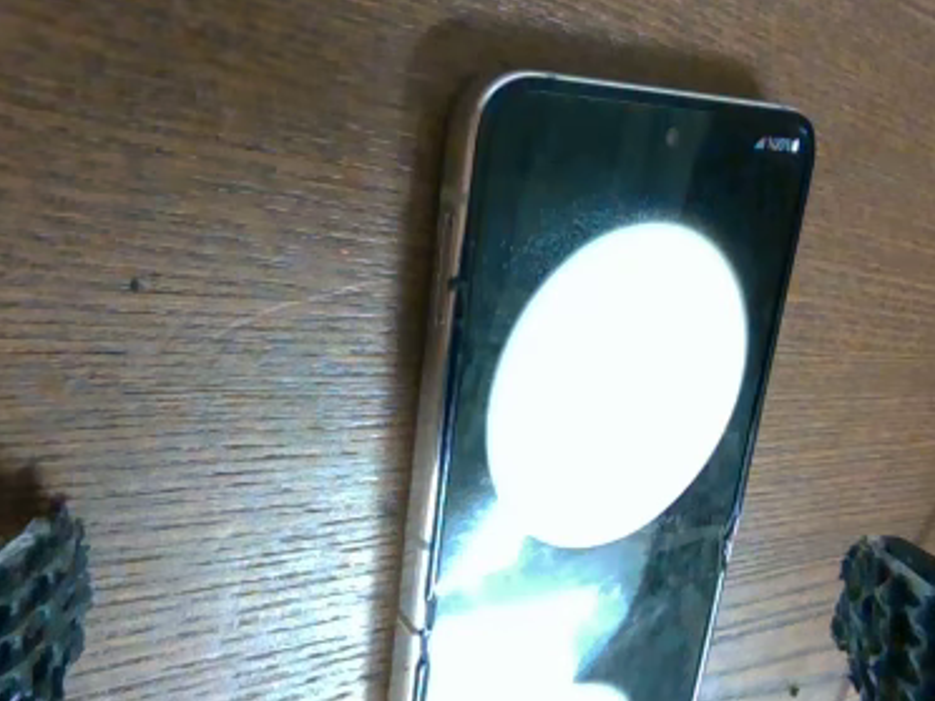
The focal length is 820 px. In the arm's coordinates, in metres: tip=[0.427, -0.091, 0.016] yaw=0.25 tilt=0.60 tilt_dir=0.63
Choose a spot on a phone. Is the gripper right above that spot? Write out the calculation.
Phone: at (624, 187)
Going straight down, the gripper lands at: (362, 471)
Error right in the image ~ 0.039 m
Error up in the image ~ 0.041 m
Image right, in the arm's axes = (cos(yaw), sin(yaw)) = (cos(0.25), sin(0.25)) = (0.969, 0.247)
Image up, in the arm's axes = (-sin(yaw), cos(yaw)) = (-0.247, 0.969)
Move = error right * image right + error up * image up = 0.039 * (0.969, 0.247) + 0.041 * (-0.247, 0.969) = (0.028, 0.049) m
Goal = tip + move = (0.427, -0.091) + (0.028, 0.049) = (0.455, -0.042) m
Length of the move = sqrt(0.028**2 + 0.049**2) = 0.056 m
Lined up (within 0.02 m)? 0.056 >= 0.02, so no
